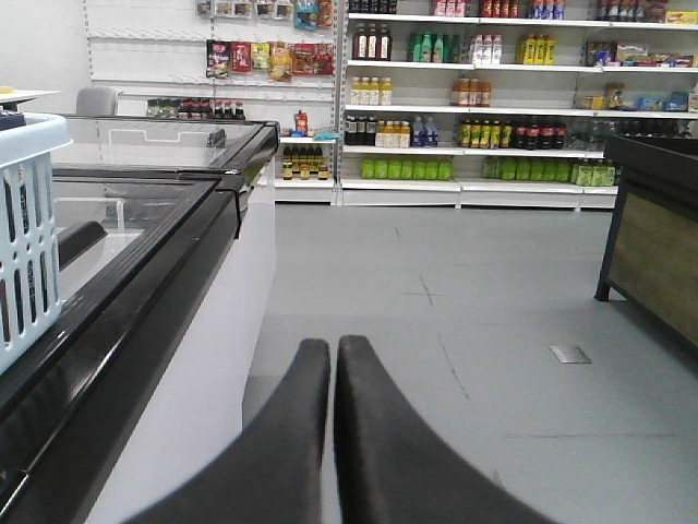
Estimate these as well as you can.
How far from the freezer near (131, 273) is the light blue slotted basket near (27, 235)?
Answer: 0.18 m.
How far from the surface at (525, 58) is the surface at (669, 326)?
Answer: 2.52 m.
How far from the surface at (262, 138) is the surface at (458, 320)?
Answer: 1.29 m.
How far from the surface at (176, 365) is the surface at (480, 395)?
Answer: 1.42 m.
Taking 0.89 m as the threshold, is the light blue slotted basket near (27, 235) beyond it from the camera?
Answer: No.
